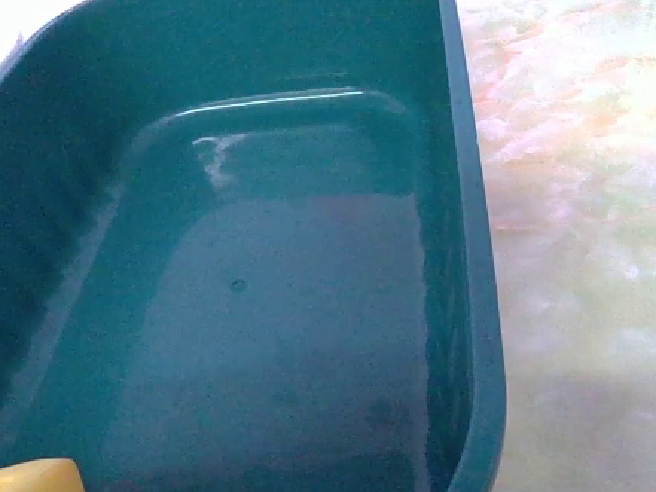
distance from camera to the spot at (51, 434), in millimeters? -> 182mm.
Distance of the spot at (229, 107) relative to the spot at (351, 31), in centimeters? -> 6.9cm.
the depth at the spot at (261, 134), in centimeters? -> 26.6cm.
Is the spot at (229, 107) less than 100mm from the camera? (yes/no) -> No.
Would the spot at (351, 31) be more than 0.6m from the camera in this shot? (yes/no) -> No.
